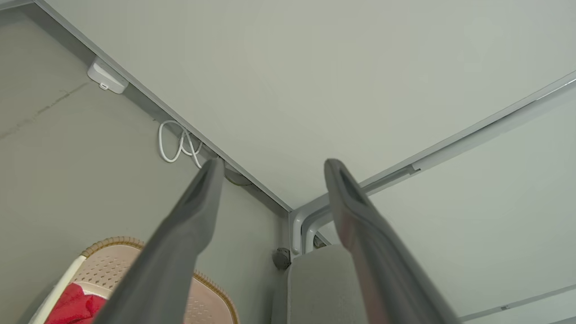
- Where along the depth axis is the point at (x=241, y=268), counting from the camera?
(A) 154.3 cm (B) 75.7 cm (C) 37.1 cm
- B
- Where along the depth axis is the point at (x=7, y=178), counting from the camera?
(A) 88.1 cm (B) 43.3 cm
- B
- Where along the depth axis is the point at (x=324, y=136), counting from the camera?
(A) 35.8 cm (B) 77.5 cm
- B
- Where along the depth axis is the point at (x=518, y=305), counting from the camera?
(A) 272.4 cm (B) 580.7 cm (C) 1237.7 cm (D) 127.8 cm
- D
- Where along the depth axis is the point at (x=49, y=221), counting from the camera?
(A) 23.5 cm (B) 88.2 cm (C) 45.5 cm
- C
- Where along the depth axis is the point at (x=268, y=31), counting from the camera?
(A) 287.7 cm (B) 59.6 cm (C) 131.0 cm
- B
